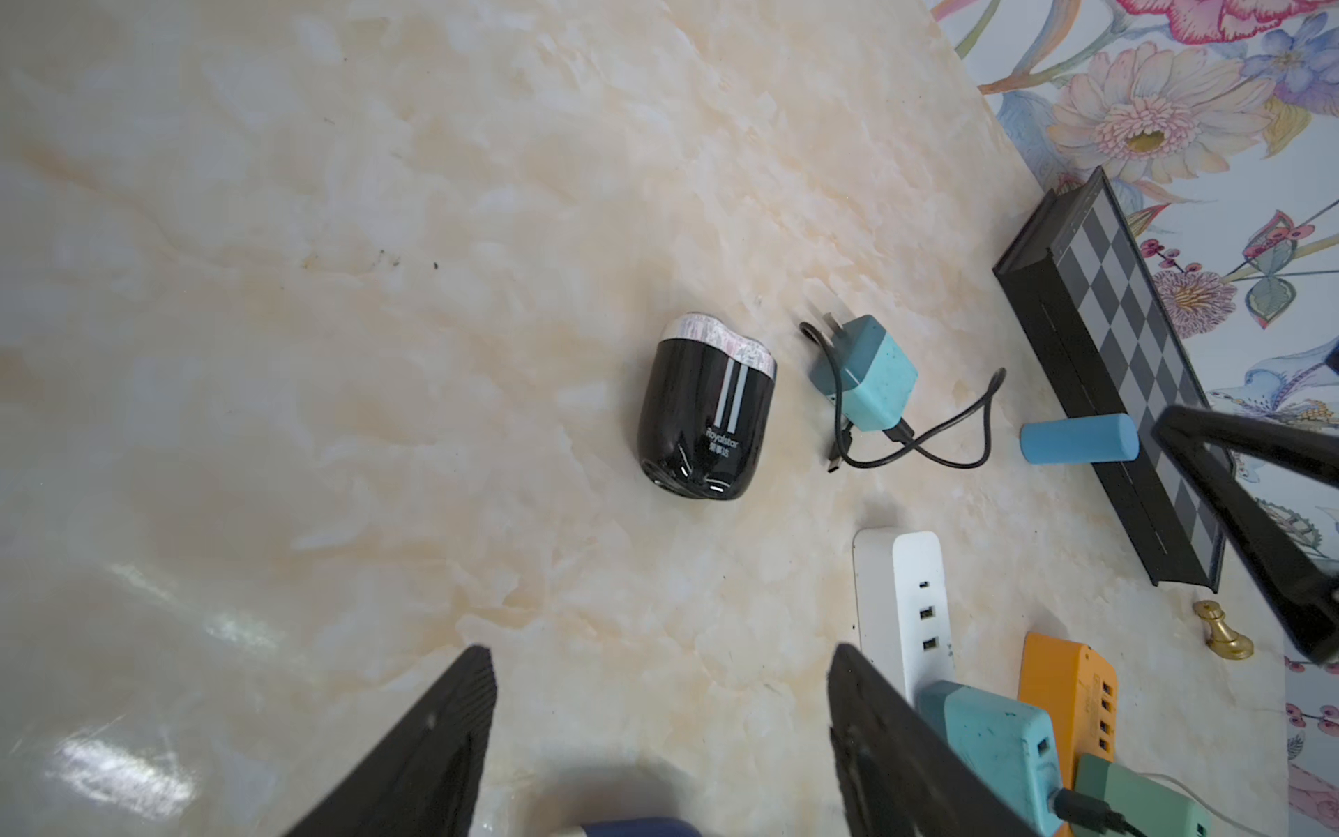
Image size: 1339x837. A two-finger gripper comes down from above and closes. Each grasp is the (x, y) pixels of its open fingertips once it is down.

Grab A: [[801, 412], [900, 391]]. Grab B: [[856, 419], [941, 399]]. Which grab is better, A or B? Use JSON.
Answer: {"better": "A", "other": "finger_hits_object"}

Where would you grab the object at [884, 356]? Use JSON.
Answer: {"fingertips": [[841, 317], [868, 480]]}

